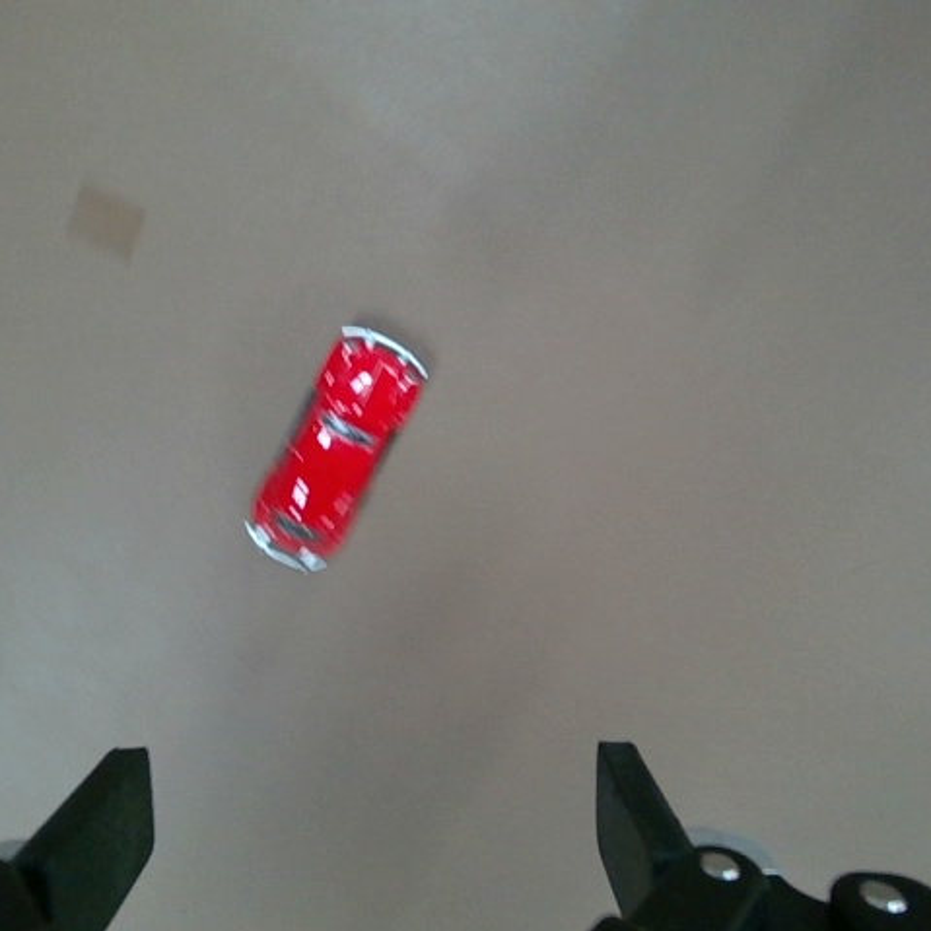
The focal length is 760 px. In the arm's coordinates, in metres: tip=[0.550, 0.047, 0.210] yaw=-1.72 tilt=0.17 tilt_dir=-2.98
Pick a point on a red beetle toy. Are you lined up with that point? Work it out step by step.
Red beetle toy: at (370, 383)
Going straight down, the gripper lands at: (381, 492)
Offset right in the picture: about -0.003 m
Offset up in the picture: about 0.056 m
Picture right, in the arm's axes = (cos(yaw), sin(yaw)) = (cos(-1.72), sin(-1.72)) = (-0.149, -0.989)
Picture up, in the arm's axes = (-sin(yaw), cos(yaw)) = (0.989, -0.149)
Move = offset right * picture right + offset up * picture up = -0.003 * (-0.149, -0.989) + 0.056 * (0.989, -0.149) = (0.056, -0.005) m
Goal = tip + move = (0.550, 0.047) + (0.056, -0.005) = (0.606, 0.042) m
Distance to move = sqrt(0.056^2 + (-0.005)^2) = 0.056 m
Lined up (within 0.02 m)? 0.056 >= 0.02, so no
